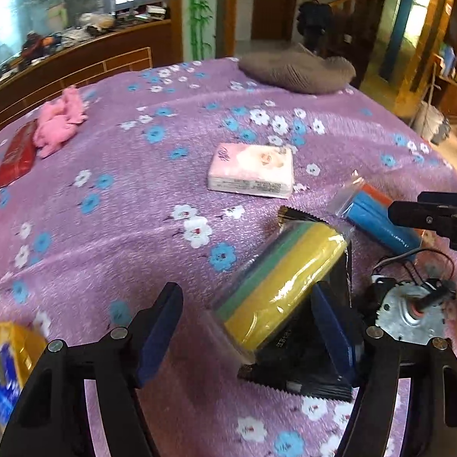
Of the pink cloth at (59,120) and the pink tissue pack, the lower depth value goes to the pink tissue pack.
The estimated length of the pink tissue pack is 7.4cm.
